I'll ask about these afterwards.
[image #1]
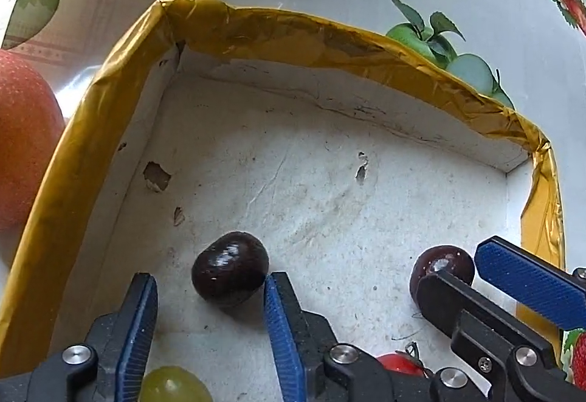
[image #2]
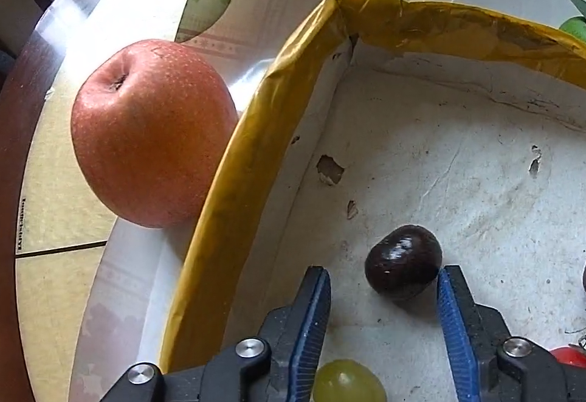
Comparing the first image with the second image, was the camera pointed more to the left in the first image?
No
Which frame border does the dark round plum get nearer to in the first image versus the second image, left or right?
Left
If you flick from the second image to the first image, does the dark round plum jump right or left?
Left
